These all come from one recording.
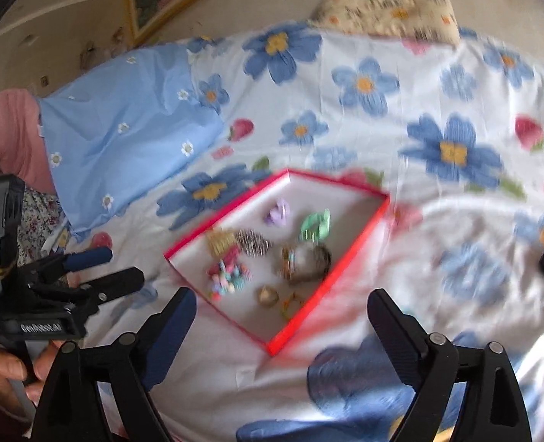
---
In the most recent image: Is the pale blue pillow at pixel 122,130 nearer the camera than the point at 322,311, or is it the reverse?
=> point at 322,311
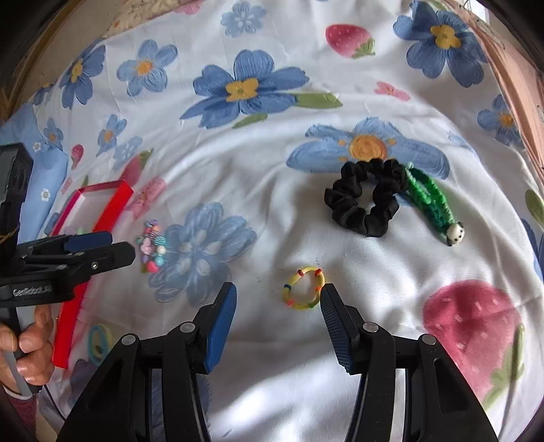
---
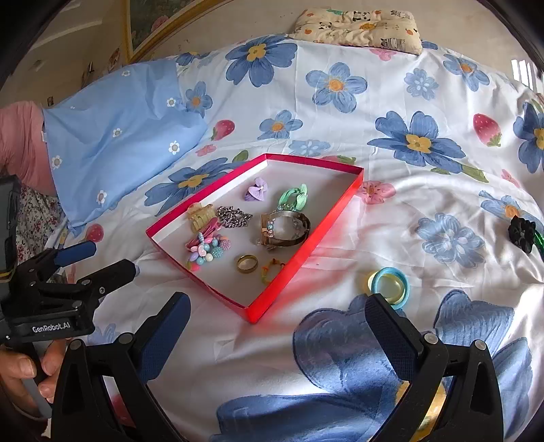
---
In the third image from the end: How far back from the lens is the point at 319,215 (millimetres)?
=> 332
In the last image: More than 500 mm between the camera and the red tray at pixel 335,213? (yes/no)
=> No
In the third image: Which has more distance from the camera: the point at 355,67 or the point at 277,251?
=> point at 355,67
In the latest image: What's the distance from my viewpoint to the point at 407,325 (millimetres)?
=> 70
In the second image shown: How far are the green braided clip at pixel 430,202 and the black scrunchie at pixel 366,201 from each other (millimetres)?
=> 60
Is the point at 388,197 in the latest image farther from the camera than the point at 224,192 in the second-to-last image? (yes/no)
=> Yes
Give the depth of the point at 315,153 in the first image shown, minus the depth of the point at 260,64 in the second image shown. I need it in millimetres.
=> 216
